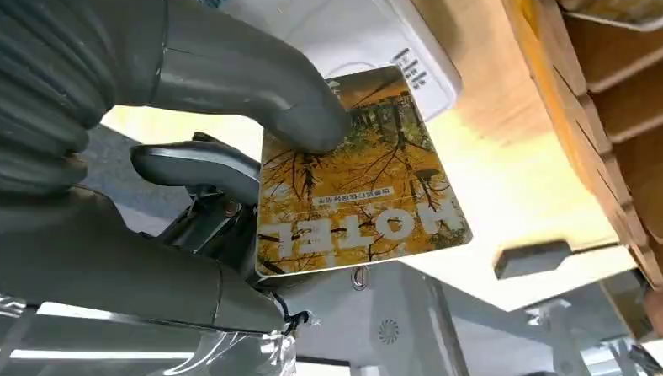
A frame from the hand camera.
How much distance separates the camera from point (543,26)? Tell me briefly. Maybe 4.5 inches.
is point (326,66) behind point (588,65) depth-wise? Yes
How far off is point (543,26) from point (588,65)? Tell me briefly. Estimated: 0.8 inches.
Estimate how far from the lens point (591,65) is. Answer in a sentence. Point (591,65) sits about 4.5 inches away.
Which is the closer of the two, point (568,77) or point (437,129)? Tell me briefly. Point (568,77).
